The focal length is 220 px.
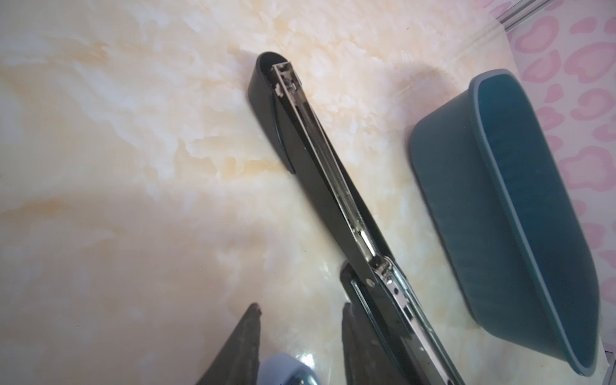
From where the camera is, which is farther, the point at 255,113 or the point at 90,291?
the point at 255,113

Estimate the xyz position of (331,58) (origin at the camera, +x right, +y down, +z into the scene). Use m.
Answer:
(0.028, -0.112, 0.192)

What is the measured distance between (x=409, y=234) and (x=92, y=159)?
0.225 meters

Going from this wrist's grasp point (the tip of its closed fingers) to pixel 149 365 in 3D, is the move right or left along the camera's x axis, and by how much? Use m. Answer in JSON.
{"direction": "left", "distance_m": 0.065}

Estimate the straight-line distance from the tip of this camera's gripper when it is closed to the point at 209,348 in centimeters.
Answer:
5.0

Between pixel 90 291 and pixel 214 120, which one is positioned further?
pixel 214 120

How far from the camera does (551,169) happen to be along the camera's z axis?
0.239m

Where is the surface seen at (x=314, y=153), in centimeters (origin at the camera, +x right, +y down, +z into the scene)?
(0.8, -2.1, 12.7)

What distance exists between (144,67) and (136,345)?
0.129m

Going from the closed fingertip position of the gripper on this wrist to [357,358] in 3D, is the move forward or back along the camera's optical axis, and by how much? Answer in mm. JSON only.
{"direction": "back", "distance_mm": 24}

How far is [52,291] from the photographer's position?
0.085 meters

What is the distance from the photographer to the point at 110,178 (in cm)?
10.1

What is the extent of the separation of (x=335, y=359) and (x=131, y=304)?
4.69 inches

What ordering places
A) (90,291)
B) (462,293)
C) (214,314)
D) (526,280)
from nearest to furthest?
1. (90,291)
2. (214,314)
3. (526,280)
4. (462,293)

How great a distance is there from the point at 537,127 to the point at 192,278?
14.16 inches

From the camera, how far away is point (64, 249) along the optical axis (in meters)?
0.089

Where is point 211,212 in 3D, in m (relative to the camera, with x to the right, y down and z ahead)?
(-0.049, 0.011, 0.119)

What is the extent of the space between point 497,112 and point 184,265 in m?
0.349

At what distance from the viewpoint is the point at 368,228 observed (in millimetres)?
136

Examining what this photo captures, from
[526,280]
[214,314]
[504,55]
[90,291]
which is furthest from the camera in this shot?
[504,55]

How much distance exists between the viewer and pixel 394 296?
0.135m

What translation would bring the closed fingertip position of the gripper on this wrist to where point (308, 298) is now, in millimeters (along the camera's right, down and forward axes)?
(6, 12, 43)

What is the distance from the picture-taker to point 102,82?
106 millimetres

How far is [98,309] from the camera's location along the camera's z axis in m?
0.090

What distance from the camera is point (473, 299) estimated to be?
206 mm

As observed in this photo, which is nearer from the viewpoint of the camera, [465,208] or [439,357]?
[439,357]

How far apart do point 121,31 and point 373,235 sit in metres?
0.180
